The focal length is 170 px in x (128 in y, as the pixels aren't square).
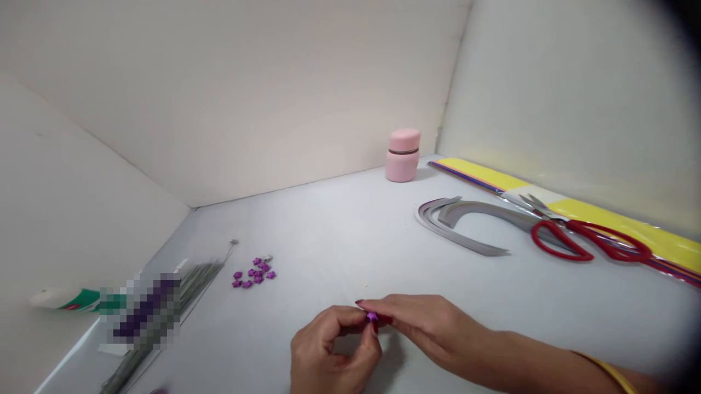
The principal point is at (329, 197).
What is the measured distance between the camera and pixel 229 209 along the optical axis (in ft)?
1.550

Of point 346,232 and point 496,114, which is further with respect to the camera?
point 496,114

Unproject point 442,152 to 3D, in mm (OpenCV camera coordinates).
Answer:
(369, -195, 558)

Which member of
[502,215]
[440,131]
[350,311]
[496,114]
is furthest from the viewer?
[440,131]

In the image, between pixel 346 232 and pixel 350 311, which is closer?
pixel 350 311

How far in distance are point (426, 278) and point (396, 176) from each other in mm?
320

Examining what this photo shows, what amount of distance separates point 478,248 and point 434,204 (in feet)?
0.416

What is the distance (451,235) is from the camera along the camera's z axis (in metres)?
0.300

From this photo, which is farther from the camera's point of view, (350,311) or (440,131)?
(440,131)

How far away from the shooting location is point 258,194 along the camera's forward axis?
1.747 ft

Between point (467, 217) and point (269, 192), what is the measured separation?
50.4cm

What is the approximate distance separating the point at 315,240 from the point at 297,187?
0.874 ft

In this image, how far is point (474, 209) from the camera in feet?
1.131

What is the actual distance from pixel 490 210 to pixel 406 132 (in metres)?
0.276

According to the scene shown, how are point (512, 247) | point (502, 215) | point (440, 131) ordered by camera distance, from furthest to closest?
1. point (440, 131)
2. point (502, 215)
3. point (512, 247)

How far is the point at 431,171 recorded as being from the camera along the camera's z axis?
503 mm

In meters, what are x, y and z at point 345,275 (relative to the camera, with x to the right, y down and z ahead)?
(0.025, 0.165, 0.270)

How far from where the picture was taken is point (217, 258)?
1.081 feet

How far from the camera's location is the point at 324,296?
9.81 inches

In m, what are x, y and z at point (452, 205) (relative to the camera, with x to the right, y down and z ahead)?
(0.255, 0.023, 0.355)

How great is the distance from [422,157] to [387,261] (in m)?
0.494

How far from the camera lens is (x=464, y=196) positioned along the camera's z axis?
0.382 meters

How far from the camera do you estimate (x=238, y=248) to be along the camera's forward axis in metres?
0.345
